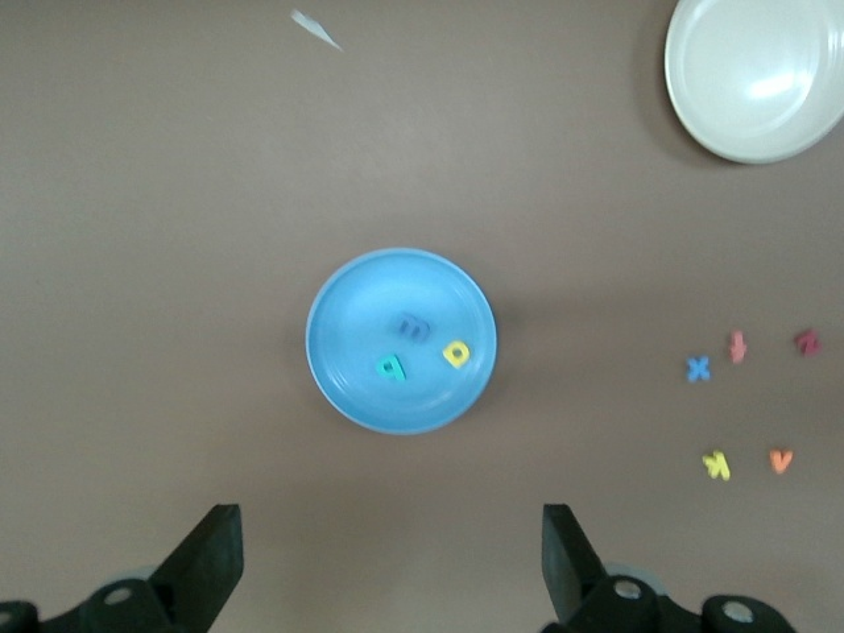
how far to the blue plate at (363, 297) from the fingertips 0.389 metres
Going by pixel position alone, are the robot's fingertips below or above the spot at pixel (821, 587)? above
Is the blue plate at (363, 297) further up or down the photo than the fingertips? up
